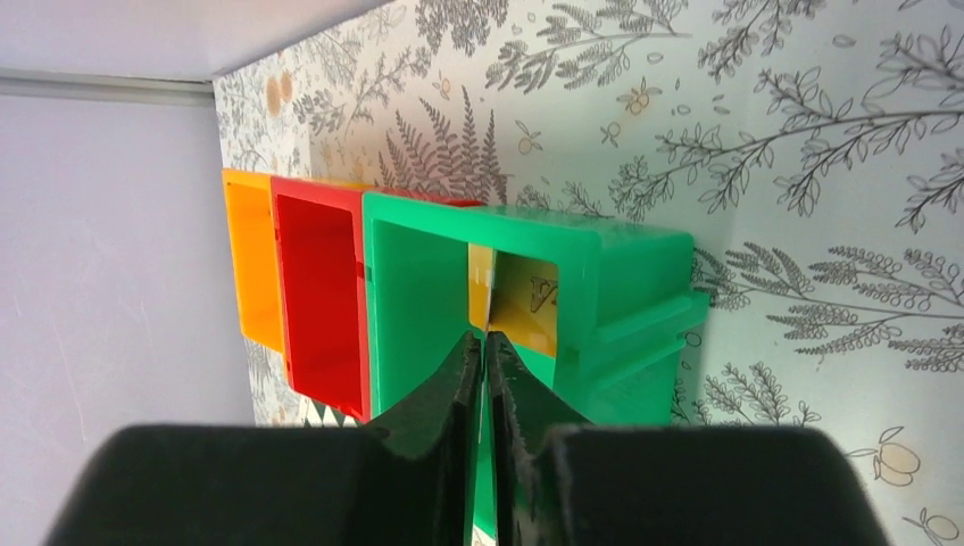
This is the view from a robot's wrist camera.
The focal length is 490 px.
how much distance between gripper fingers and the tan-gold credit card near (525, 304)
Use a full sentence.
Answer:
Right now, the tan-gold credit card near (525, 304) is 6.5 centimetres from the gripper tips.
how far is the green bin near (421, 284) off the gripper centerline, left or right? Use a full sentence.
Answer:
I need to move sideways to line up with the green bin near (421, 284), and the move is 2.9 centimetres left.
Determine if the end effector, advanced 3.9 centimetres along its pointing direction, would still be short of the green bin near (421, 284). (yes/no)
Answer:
yes
